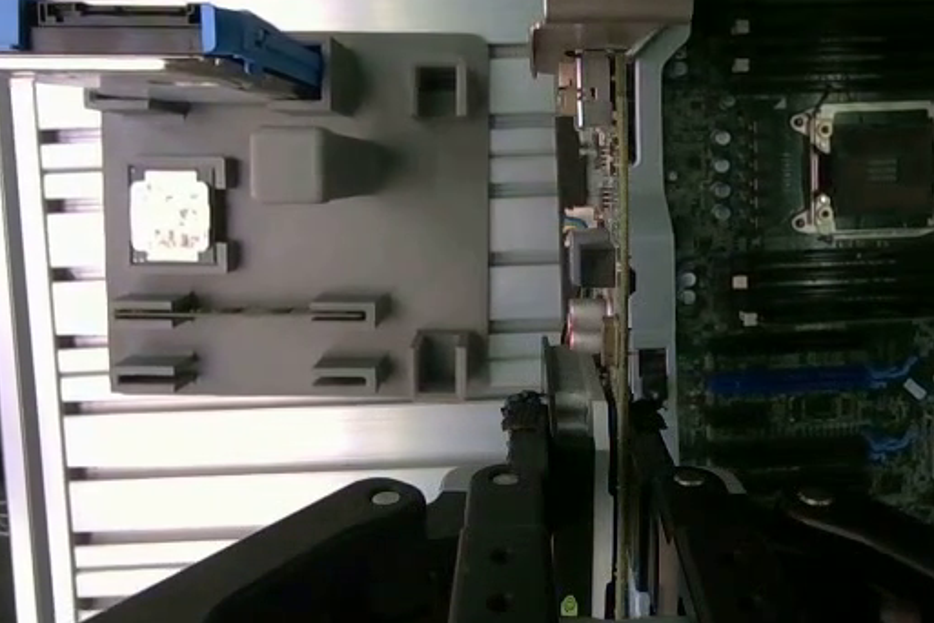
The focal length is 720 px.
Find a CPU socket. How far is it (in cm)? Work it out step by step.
Location: (878, 157)
Edges: (875, 102), (875, 237)
Size in pixels = 237 - 102 = 135 px
Actual size ~ 7.5 cm
Distance from the camera = focal length * actual size / size in pixels = 720 * 7.5 / 135 = 40.0 cm
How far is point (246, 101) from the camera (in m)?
0.39
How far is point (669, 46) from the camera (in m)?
0.26
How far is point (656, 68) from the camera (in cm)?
26.0
